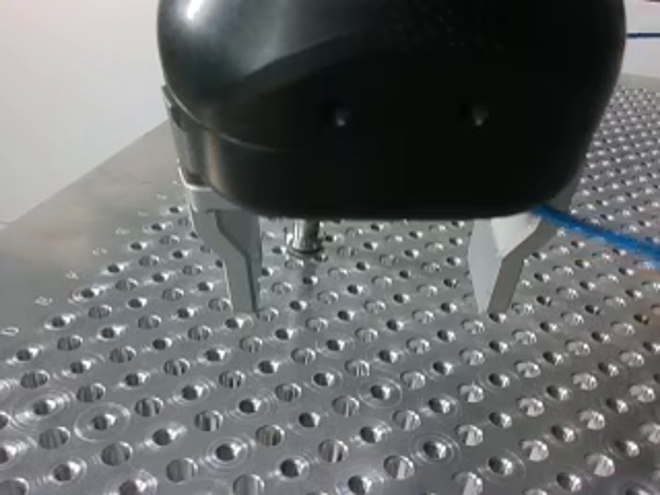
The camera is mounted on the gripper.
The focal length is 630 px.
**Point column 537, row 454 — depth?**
7.8 in.

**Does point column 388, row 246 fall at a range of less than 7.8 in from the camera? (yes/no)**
No.

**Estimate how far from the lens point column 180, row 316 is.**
9.6 in.

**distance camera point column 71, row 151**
55.9 in.

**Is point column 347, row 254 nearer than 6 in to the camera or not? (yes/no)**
No.

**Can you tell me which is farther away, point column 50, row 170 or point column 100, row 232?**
Point column 50, row 170.

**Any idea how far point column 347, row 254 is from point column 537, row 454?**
5.1 in.

